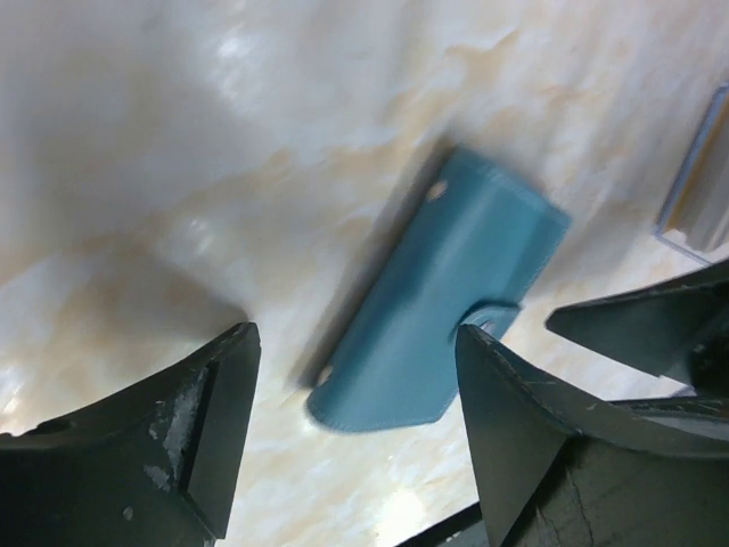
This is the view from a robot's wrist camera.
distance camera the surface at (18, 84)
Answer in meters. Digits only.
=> 0.086
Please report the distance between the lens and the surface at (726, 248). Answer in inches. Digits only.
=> 11.5
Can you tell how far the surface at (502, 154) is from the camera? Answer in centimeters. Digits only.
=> 17.6
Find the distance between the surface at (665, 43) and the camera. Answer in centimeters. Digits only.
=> 19.7
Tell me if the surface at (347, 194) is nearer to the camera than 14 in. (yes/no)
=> Yes.
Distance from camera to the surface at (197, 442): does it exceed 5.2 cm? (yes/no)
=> Yes.
